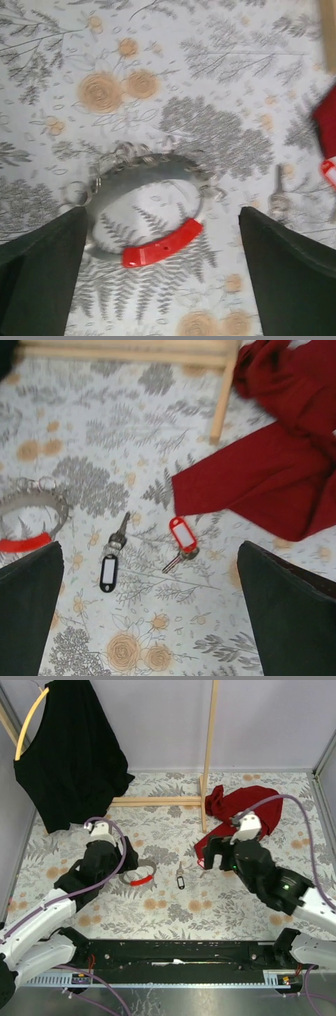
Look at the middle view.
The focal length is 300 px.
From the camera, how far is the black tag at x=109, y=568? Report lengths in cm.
37.7 centimetres, roughly.
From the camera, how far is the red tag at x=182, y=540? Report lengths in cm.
37.7 centimetres, roughly.
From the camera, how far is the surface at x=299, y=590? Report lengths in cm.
9.0 centimetres, roughly.
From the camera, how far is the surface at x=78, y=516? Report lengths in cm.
41.0 centimetres, roughly.
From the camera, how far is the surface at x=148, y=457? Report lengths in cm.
42.5 centimetres, roughly.
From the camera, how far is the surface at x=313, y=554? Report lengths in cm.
35.2 centimetres, roughly.
